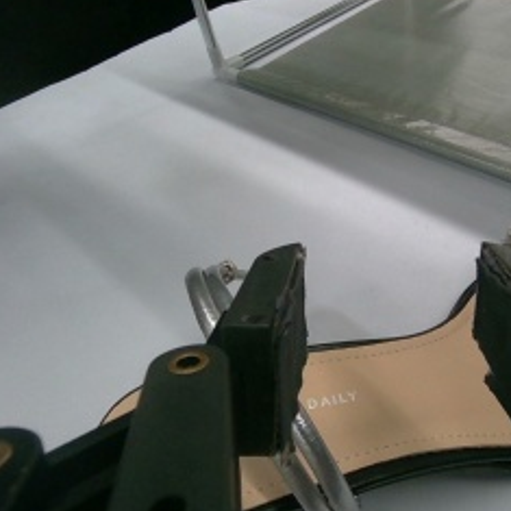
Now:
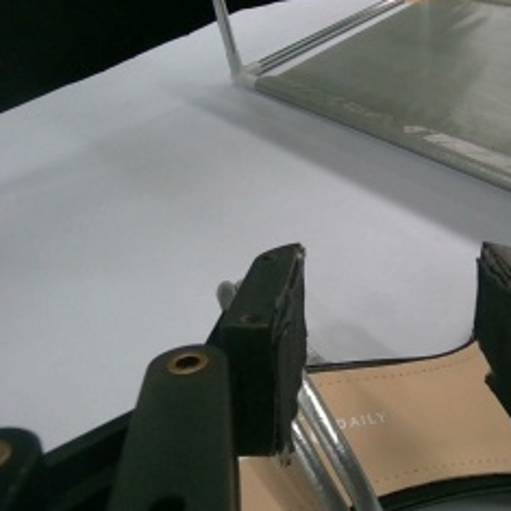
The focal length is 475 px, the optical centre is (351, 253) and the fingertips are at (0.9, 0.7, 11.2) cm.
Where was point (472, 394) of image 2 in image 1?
[445, 371]
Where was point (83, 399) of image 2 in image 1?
[69, 394]
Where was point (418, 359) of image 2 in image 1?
[394, 340]
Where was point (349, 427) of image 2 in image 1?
[319, 407]
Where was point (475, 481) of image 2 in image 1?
[445, 455]
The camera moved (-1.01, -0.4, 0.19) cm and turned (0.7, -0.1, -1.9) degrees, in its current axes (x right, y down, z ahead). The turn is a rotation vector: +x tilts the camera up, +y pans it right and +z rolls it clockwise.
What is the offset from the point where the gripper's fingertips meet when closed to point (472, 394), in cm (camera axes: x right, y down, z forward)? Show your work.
Same point in image 1: (445, 371)
Lens distortion: small
Corrected for the turn = (445, 371) rotated by (-0.7, 0.1, 1.9) degrees = (442, 380)
Parallax in x = 442 - 472 = -30 px
Pixels from centre = 442 - 351 = 91 px
Depth = (focal length * move right - pixels from centre * move ahead) / parallax = (475 * (-1.01) - 91 * 0.19) / (-30) = (-479.75 - 17.29) / (-30) = -497.04 / (-30) = 16.6 cm
Right of the camera = (x - centre x) * depth / focal length = (472 - 351) * 16.6 / 475 = 4.2 cm
Down from the camera = (y - centre y) * depth / focal length = (394 - 253) * 16.6 / 475 = 4.9 cm
From the fingertips = (right, down, depth) - fingertips = (4.2, 4.9, 16.6) - (0.9, 0.7, 11.2) = (3.3, 4.2, 5.4) cm
If I closed now, would that point be between the fingertips? no
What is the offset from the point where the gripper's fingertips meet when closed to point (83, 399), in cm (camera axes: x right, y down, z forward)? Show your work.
Same point in image 1: (69, 394)
Lens distortion: small, but the point shifts too little to triangulate reliably
Depth ~ 21.6 cm
Right of the camera = (x - centre x) * depth / focal length = (83 - 351) * 21.6 / 475 = -12.2 cm
Down from the camera = (y - centre y) * depth / focal length = (399 - 253) * 21.6 / 475 = 6.6 cm
From the fingertips = (right, down, depth) - fingertips = (-12.2, 6.6, 21.6) - (0.9, 0.7, 11.2) = (-13.1, 5.9, 10.4) cm
If I closed now, would that point be between the fingertips? no
